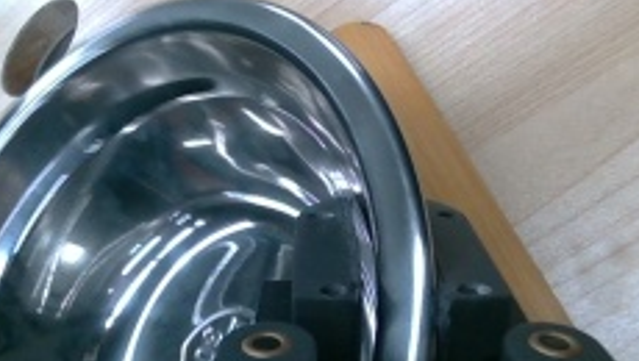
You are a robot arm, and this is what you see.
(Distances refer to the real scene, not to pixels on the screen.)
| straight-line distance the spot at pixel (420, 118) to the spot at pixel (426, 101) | 4 millimetres. |
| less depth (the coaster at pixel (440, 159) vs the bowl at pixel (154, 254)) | The coaster. |
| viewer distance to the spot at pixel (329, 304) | 74 millimetres. |
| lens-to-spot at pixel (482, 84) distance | 141 millimetres. |
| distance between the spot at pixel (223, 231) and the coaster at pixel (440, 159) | 60 millimetres. |
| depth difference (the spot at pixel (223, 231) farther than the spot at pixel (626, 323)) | 53 millimetres. |
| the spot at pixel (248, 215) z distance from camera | 153 millimetres. |
